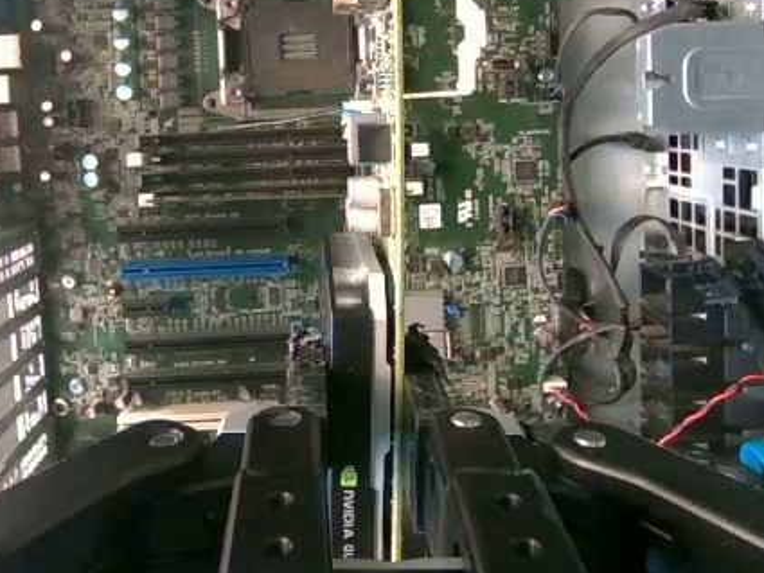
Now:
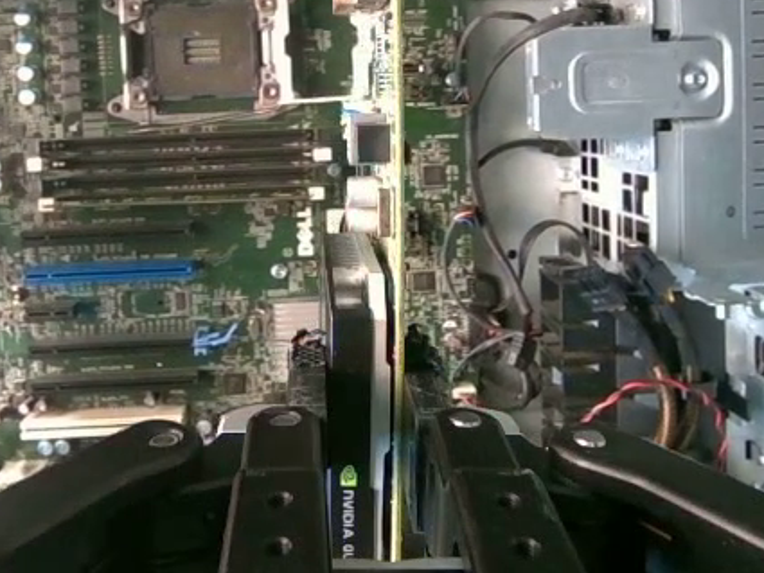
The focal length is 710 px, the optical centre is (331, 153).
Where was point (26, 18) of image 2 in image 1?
[124, 14]
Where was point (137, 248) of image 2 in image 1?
[231, 244]
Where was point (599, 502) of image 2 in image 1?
on the gripper
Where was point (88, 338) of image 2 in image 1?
[181, 333]
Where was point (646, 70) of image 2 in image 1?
[757, 66]
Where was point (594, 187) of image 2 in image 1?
[685, 182]
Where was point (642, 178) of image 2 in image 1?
[749, 173]
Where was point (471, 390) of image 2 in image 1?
[562, 384]
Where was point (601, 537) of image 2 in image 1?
on the gripper
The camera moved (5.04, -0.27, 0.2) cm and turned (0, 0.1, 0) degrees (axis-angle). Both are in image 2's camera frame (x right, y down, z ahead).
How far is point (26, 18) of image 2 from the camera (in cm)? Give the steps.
In image 1: (124, 14)
Lens distortion: small
Corrected for the turn = (124, 14) rotated by (0, -0.1, 0) degrees = (123, 14)
Parallax in x = 123 - 26 = 97 px
Pixels from centre = 123 - 331 = -208 px
Depth = (focal length × move right - pixels from centre × move ahead) / parallax = (710 × 5.04 - (-208) × 0.2) / 97 = (3578.4 - (-41.6)) / 97 = 3620 / 97 = 37.3 cm
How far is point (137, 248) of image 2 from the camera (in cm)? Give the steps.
In image 1: (231, 244)
Lens distortion: small
Corrected for the turn = (231, 244) rotated by (0, -0.1, 0) degrees = (230, 244)
Parallax in x = 230 - 137 = 93 px
Pixels from centre = 230 - 331 = -101 px
Depth = (focal length × move right - pixels from centre × move ahead) / parallax = (710 × 5.04 - (-101) × 0.2) / 93 = (3578.4 - (-20.2)) / 93 = 3598.6 / 93 = 38.7 cm
